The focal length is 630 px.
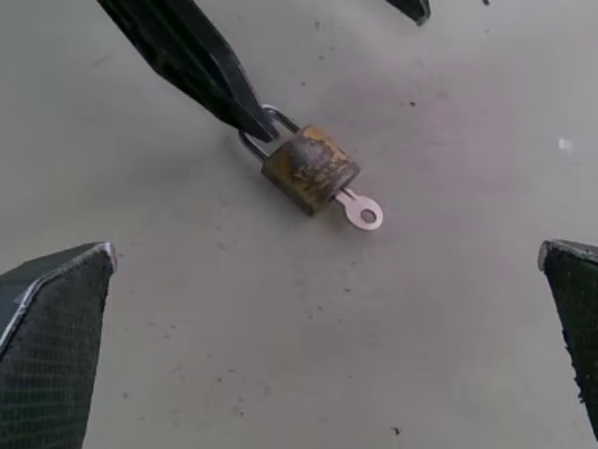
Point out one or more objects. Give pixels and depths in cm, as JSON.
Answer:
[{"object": "padlock", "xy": [306, 168], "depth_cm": 20.7}]

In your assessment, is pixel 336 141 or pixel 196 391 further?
pixel 336 141

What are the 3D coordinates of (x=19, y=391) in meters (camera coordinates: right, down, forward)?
(-0.030, 0.018, 0.066)

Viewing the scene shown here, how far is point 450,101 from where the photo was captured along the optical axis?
0.238 metres

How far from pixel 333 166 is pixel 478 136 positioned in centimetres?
6.2

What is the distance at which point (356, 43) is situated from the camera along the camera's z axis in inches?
9.47

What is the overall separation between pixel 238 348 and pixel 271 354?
10 mm

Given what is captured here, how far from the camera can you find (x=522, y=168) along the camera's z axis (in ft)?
0.755

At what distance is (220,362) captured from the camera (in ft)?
0.591

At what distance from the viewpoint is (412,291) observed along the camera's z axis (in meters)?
0.201

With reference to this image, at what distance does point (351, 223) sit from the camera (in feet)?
0.685

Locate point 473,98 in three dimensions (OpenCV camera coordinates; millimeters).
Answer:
(67, -48, 241)

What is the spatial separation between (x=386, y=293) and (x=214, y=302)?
0.179 feet

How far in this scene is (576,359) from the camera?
94 millimetres

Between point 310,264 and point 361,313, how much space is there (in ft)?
0.073

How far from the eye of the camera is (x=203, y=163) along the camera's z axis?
208mm

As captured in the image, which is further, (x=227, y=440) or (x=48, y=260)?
(x=227, y=440)

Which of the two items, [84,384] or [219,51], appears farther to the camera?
[219,51]
